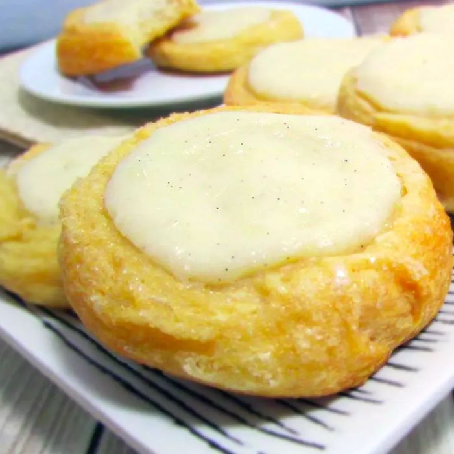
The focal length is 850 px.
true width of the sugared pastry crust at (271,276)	3.7 inches.
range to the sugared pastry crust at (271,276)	7.8 inches.
